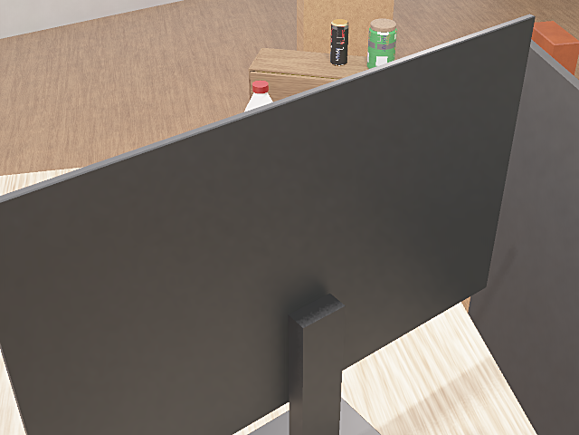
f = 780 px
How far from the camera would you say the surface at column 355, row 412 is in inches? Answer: Maybe 40.9 inches.
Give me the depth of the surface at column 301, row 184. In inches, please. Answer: That's 28.4 inches.
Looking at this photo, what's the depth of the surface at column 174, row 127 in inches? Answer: I'd estimate 124.7 inches.
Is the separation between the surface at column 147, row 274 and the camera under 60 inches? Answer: Yes.
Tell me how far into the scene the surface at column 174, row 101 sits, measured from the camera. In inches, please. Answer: It's roughly 132.3 inches from the lens.
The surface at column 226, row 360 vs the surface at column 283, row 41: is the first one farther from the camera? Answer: No.
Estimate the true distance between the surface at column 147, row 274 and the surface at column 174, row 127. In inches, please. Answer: Straight line: 101.2 inches.
